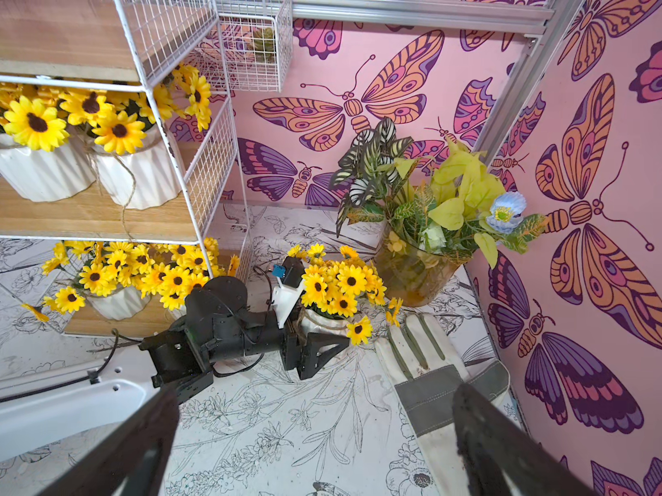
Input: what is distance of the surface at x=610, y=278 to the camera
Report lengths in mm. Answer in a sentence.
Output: Relative to the camera, the surface at x=610, y=278 sits at a depth of 376 millimetres.
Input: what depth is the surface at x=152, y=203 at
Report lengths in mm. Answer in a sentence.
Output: The surface at x=152, y=203 sits 319 millimetres from the camera.
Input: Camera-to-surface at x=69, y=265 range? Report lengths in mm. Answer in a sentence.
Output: Along the camera's viewing axis, the surface at x=69, y=265 is 408 millimetres out.
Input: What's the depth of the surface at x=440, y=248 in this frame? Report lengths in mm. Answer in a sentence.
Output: The depth at the surface at x=440, y=248 is 436 millimetres.
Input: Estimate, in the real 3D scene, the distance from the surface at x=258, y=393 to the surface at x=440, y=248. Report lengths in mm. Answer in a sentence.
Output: The actual distance between the surface at x=258, y=393 and the surface at x=440, y=248 is close to 356 millimetres.
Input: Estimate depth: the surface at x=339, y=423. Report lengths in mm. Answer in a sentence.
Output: Looking through the camera, the surface at x=339, y=423 is about 430 millimetres away.
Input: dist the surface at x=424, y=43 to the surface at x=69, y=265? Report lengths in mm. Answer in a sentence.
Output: The segment joining the surface at x=424, y=43 and the surface at x=69, y=265 has a length of 686 millimetres.
